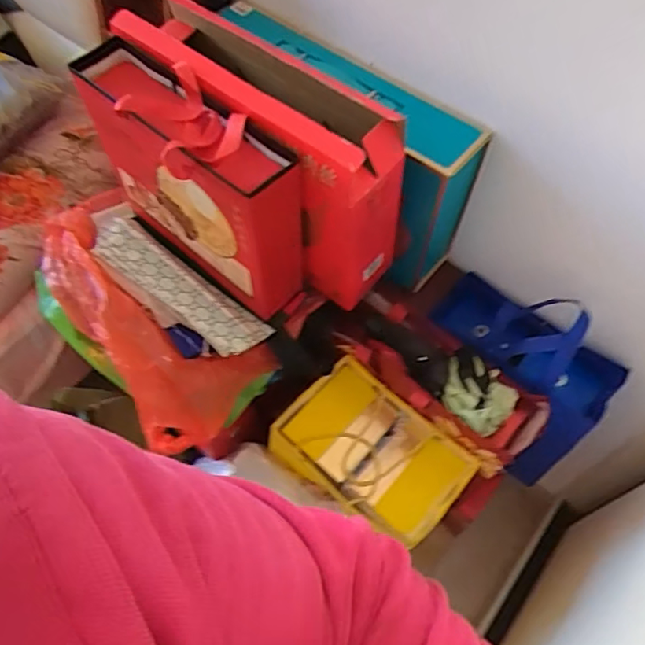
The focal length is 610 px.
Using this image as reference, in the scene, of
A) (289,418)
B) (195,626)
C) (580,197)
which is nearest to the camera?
(195,626)

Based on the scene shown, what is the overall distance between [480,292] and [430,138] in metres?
0.301

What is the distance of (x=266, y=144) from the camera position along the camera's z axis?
0.731 m

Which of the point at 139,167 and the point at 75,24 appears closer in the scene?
the point at 139,167

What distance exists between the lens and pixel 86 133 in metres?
1.157

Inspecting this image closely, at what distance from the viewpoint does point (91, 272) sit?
0.916 metres

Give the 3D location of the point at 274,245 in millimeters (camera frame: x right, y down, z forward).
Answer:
(-65, -103, 812)

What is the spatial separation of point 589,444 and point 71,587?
49.42 inches

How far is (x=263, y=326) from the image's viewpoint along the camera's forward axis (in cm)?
91.7

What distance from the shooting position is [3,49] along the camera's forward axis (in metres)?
1.234

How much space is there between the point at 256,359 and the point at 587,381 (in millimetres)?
519

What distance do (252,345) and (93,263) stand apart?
279mm

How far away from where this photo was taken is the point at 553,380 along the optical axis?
3.140 feet

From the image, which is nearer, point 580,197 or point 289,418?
point 289,418

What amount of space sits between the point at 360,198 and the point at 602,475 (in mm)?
866

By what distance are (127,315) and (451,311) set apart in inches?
20.20

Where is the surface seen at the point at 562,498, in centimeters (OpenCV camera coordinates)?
(51.4, 37.8, 130.0)

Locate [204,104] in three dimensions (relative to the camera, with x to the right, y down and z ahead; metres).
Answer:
(-0.148, -0.272, 0.756)

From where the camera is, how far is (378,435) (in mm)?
962

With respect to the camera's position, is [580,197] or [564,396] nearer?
[564,396]

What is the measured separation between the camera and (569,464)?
1.292 m

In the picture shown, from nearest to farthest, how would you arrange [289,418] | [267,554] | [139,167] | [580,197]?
[267,554]
[139,167]
[289,418]
[580,197]

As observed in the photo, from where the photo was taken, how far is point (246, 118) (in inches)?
28.80
